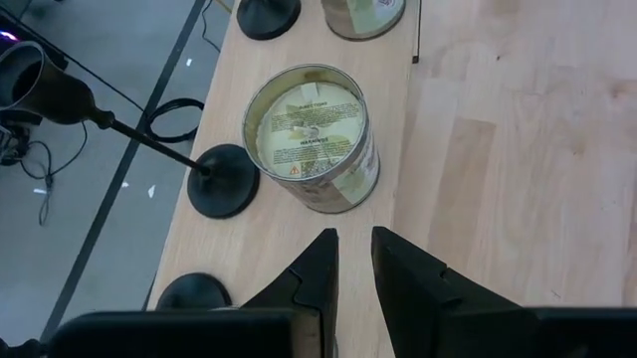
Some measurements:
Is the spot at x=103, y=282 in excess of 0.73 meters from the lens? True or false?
True.
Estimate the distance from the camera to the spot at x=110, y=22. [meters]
About 1.97 meters.
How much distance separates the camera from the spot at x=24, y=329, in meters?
About 1.48 meters.
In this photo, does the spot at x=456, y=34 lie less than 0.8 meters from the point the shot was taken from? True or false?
True.
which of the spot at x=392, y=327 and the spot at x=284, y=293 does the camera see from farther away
The spot at x=392, y=327.
